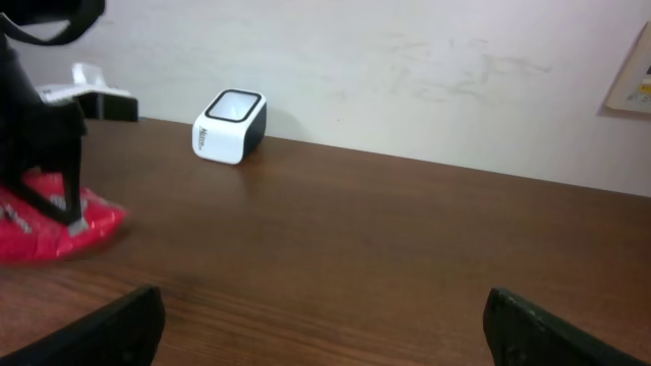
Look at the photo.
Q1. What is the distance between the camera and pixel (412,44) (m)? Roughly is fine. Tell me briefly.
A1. Roughly 0.53 metres from the viewpoint.

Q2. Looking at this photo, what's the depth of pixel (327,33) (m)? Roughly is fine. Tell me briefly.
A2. 0.54 metres, roughly.

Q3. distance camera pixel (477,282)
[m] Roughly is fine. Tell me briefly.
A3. I'd say 0.35 metres.

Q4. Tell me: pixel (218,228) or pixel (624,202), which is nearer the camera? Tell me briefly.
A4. Pixel (218,228) sits closer.

